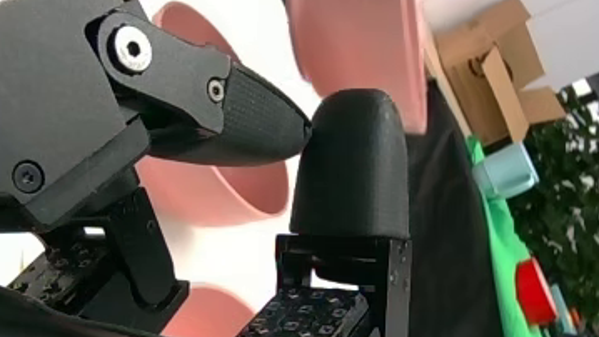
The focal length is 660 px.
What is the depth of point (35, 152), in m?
0.076
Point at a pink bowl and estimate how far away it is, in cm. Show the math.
Position in the image: (354, 30)
Opposite edges: (291, 28), (416, 13)
Apparent size = sqrt((416 - 291)^2 + (28 - 13)^2) = 126 px
Real size ≈ 6.6 cm
Depth = focal length * real size / apparent size = 660 * 6.6 / 126 = 34.6 cm
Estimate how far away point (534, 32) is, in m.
2.275
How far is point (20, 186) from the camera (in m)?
0.074
